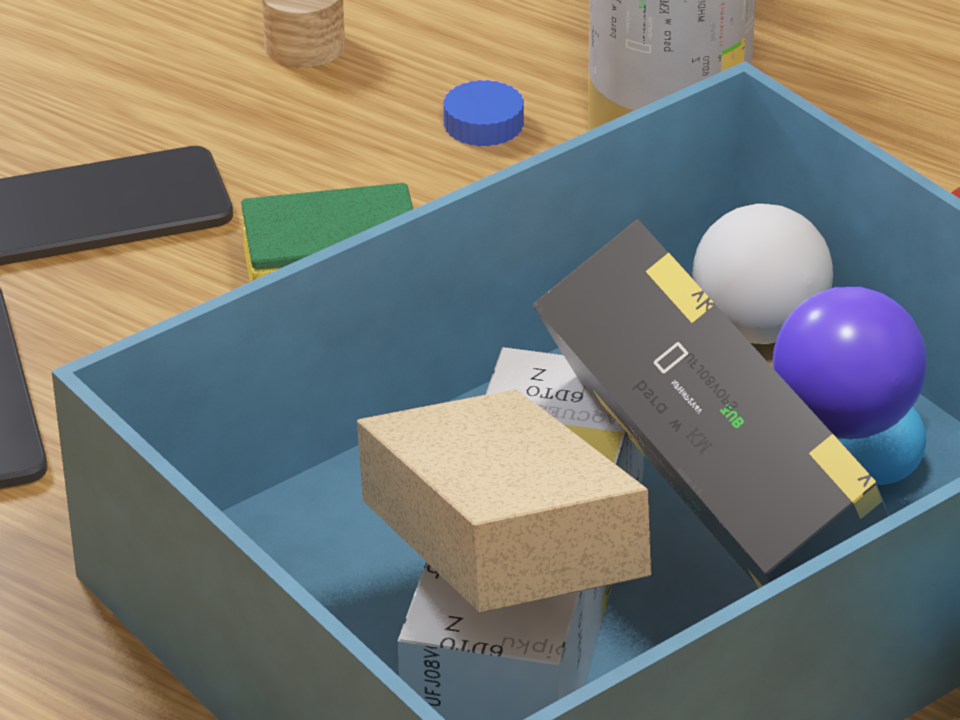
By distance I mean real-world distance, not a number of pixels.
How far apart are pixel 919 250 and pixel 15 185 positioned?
19.39 inches

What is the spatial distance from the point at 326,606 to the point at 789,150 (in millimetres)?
332

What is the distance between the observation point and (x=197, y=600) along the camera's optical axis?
129.6 cm

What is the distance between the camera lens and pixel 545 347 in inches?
59.93

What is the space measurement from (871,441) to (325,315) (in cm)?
25.9

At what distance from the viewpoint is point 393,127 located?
1.690m

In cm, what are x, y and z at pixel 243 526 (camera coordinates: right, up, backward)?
(-11.0, -7.7, -142.5)

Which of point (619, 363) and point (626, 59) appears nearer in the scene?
point (619, 363)

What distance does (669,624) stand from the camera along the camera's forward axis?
137.0 cm

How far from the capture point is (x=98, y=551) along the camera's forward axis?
1368mm

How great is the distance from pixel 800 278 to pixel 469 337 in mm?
165

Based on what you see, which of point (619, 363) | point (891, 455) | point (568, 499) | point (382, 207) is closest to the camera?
point (568, 499)

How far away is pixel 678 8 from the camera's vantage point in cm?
158.4

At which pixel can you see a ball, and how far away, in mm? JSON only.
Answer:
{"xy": [852, 360], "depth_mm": 1304}

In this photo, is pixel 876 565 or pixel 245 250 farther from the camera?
pixel 245 250

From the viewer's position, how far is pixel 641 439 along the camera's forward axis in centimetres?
132.5

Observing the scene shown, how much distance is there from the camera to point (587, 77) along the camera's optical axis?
172.8 centimetres

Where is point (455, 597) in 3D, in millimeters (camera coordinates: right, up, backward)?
(-10, -100, -1286)
